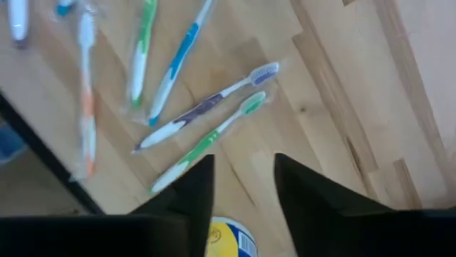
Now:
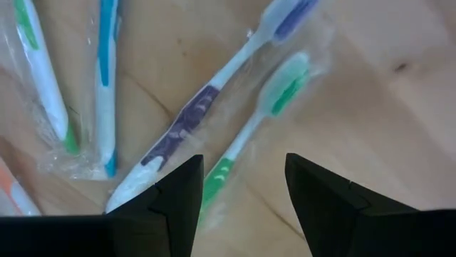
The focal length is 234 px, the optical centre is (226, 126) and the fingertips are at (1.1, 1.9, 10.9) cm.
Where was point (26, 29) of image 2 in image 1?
[143, 43]
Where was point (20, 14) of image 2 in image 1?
[143, 36]
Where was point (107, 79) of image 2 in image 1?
[173, 77]
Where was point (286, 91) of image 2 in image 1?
[253, 105]
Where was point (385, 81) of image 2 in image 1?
[295, 114]
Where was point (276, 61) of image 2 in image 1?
[251, 92]
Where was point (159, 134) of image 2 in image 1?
[186, 109]
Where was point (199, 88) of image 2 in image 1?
[214, 92]
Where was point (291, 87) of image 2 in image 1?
[255, 104]
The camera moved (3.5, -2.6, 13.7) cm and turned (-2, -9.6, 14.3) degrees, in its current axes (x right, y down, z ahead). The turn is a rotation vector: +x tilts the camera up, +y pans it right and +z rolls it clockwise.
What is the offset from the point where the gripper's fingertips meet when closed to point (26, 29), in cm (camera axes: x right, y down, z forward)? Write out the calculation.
Match in image 1: (143, 43)
Lens distortion: small
Without the rotation = (143, 43) rotated by (2, 9.6, -14.3) degrees = (166, 56)
Shift in x = 166 - 26 = 140 px
Pixels from centre = 166 - 226 = -60 px
Depth = (focal length × move right - pixels from centre × move ahead) / shift = (234 × 3.5 - (-60) × 13.7) / 140 = (819 - (-822)) / 140 = 1641 / 140 = 11.7 cm
Right of the camera ≈ -10.2 cm
Down from the camera ≈ -4.9 cm
Offset = (right, down, depth) - fingertips = (-10.2, -4.9, 11.7) - (1.1, 1.9, 10.9) = (-11.3, -6.8, 0.8) cm
Between the fingers? no
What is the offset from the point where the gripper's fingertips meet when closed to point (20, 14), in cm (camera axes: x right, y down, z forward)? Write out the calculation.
Match in image 1: (143, 36)
Lens distortion: small
Without the rotation = (143, 36) rotated by (2, 9.6, -14.3) degrees = (164, 49)
Shift in x = 164 - 20 = 144 px
Pixels from centre = 164 - 226 = -62 px
Depth = (focal length × move right - pixels from centre × move ahead) / shift = (234 × 3.5 - (-62) × 13.7) / 144 = (819 - (-849.4)) / 144 = 1668.4 / 144 = 11.6 cm
Right of the camera ≈ -10.4 cm
Down from the camera ≈ -5.6 cm
Offset = (right, down, depth) - fingertips = (-10.4, -5.6, 11.6) - (1.1, 1.9, 10.9) = (-11.5, -7.5, 0.7) cm
Between the fingers? no
